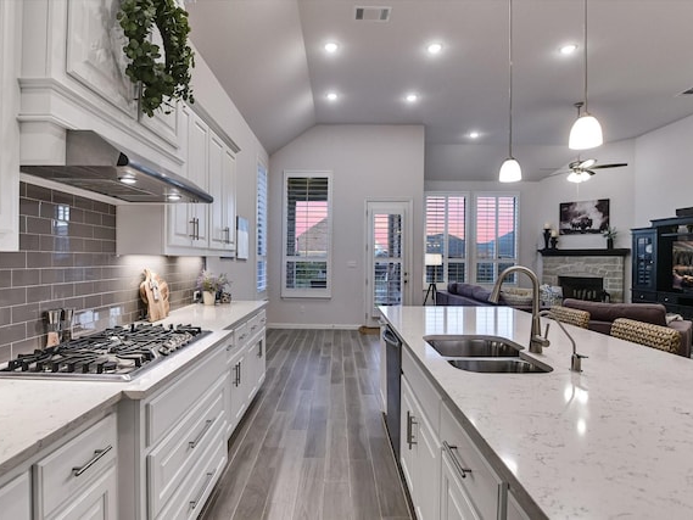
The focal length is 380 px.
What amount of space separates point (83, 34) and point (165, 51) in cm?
50

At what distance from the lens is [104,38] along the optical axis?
1.38 m

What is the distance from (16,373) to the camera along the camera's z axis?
125cm

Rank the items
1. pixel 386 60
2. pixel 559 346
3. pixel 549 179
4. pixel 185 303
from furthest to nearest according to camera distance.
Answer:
1. pixel 549 179
2. pixel 386 60
3. pixel 185 303
4. pixel 559 346

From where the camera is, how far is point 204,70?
3.37m

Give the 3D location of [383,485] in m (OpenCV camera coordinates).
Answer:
(0.21, 1.32, 2.22)

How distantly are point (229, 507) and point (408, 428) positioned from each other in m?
1.04

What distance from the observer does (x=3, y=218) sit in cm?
104

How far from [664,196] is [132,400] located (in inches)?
348

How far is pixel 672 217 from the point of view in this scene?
6730 millimetres

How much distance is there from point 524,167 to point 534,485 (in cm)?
911

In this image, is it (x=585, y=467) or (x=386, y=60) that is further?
(x=386, y=60)

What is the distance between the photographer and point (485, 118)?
659cm

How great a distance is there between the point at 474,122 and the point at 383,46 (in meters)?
3.06

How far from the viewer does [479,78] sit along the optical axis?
5137 millimetres

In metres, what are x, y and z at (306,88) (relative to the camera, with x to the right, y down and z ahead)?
(-0.57, -2.42, 5.29)

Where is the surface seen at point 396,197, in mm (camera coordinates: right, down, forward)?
(901, -1132, 6899)

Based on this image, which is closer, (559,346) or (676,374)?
(676,374)

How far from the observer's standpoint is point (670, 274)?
6661 mm

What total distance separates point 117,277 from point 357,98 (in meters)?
4.69

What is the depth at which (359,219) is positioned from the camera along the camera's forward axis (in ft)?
22.7

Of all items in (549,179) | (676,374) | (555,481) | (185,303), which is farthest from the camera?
(549,179)
